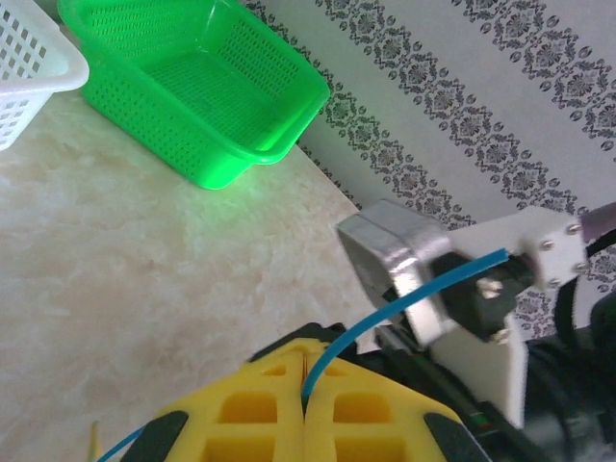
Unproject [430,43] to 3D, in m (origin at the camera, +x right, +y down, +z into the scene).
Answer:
(0.200, -0.295, 0.581)

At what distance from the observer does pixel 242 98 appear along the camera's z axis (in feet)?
2.068

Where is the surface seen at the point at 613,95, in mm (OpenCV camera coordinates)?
(418, -185, 502)

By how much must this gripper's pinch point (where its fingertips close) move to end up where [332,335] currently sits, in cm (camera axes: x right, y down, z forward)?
(1.4, 1.3, 8.2)

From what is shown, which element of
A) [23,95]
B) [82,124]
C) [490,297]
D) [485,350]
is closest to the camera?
[490,297]

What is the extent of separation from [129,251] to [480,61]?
0.548 m

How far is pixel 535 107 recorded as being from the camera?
0.546m

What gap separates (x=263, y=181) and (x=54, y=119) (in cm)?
25.3

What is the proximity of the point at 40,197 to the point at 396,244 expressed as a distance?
32.9 cm

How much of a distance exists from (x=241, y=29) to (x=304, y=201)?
32.5cm

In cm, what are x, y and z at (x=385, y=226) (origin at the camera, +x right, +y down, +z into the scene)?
(2.8, -0.3, 12.6)

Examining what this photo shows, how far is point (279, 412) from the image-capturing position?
6.5cm

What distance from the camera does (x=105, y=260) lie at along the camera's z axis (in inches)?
12.73

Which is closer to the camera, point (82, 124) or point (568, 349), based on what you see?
point (568, 349)

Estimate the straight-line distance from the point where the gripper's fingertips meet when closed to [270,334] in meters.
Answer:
0.296

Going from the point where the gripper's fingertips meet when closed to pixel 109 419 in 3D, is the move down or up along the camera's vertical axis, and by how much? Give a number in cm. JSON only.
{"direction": "down", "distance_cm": 9.2}

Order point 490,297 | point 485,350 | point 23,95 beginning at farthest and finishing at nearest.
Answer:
1. point 23,95
2. point 485,350
3. point 490,297

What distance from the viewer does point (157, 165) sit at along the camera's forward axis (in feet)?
1.412

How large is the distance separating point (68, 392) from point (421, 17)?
0.642 m

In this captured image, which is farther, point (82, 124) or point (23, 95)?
point (82, 124)

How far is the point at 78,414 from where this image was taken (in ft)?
0.812

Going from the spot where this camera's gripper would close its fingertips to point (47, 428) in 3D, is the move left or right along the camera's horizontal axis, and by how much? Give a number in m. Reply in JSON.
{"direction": "left", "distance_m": 0.160}

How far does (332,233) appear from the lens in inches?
21.97

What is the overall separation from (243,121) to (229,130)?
0.046 meters

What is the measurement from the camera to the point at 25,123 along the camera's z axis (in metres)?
0.307

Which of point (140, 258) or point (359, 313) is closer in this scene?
point (140, 258)

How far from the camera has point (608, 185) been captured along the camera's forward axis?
537 mm
